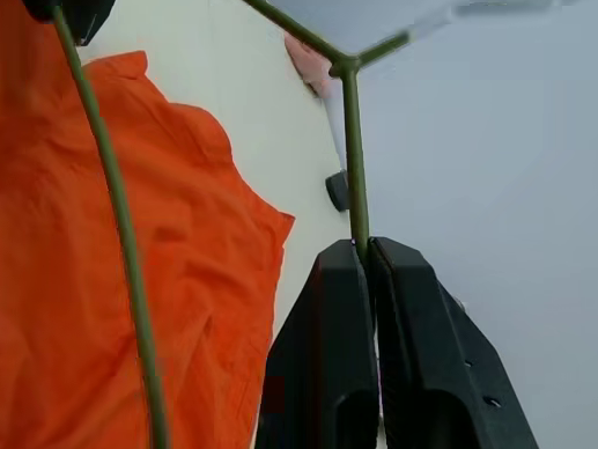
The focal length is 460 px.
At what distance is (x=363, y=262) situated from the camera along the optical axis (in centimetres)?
9.6

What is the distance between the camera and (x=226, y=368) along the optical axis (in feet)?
1.079

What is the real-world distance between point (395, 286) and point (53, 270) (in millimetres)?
213

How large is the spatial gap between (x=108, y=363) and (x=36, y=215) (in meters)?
0.085

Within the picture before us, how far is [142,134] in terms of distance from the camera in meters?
0.344

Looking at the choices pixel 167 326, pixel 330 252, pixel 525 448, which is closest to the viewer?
pixel 525 448

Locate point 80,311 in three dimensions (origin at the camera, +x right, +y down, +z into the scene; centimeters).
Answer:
(-11.2, 4.5, 23.7)

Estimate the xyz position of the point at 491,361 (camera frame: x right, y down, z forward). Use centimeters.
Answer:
(2.9, 2.0, 6.7)

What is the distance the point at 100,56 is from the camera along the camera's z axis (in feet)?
1.125

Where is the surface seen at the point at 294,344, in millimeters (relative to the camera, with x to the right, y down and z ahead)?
(-1, 19, 72)

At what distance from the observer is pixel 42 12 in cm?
21.4

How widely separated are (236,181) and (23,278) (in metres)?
0.244

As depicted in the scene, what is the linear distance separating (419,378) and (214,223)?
0.331 metres

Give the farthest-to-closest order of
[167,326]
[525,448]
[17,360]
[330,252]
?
[167,326] → [17,360] → [330,252] → [525,448]

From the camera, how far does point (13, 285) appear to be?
21.7cm

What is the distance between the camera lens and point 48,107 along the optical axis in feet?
0.879

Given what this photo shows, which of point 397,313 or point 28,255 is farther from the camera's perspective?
point 28,255

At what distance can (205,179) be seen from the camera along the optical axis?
1.276ft

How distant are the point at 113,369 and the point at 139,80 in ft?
0.726

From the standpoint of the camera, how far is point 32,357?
8.32 inches

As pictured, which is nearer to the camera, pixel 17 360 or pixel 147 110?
pixel 17 360

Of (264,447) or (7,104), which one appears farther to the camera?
(7,104)
